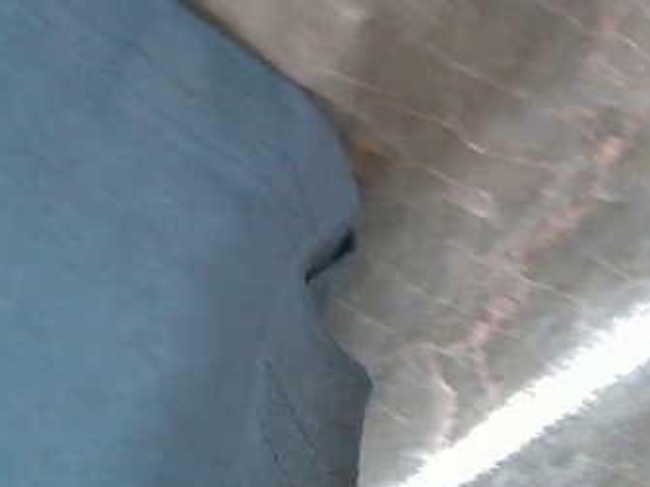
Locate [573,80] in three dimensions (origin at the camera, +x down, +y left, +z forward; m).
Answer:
(-0.028, -0.043, 0.131)

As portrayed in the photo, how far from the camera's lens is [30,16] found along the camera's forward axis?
147 mm

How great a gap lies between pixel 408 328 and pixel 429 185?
30mm

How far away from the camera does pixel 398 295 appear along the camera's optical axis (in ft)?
0.497

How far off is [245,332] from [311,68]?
5.5 cm

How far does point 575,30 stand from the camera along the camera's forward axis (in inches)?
5.07

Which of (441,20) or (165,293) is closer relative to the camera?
(441,20)

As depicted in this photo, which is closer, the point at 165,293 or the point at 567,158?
the point at 567,158

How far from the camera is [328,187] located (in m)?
0.144

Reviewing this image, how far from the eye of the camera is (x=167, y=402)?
0.166 m

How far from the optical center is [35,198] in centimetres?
15.9

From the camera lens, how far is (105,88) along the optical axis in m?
0.148

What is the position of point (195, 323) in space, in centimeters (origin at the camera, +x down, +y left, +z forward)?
(1.7, 2.7, 15.9)

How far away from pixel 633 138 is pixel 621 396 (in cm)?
5.2

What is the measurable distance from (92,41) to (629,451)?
0.438ft

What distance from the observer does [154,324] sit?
0.530 feet

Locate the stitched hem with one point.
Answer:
[303,420]

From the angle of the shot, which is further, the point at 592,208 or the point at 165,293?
the point at 165,293
